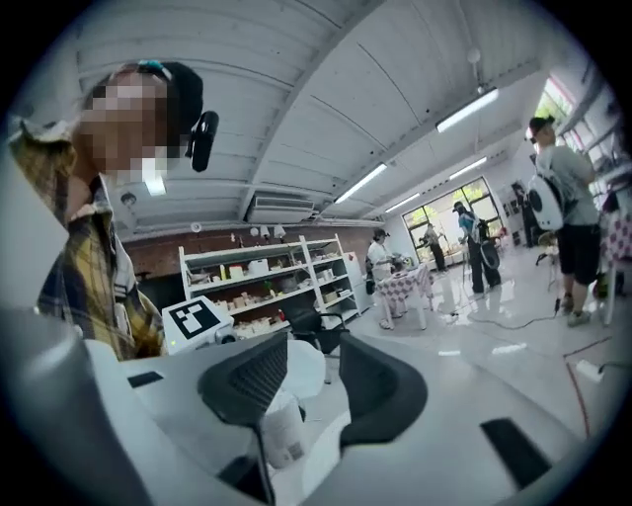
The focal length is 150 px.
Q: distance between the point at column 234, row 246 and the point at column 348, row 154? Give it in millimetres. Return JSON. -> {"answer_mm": 2583}
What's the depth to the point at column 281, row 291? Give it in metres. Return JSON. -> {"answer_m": 2.414}
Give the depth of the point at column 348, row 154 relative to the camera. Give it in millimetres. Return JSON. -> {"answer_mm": 2143}
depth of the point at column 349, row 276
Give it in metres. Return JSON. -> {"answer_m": 3.312}
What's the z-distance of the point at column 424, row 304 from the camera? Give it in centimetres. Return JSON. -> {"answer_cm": 239.5}
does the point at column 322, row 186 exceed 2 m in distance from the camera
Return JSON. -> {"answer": true}
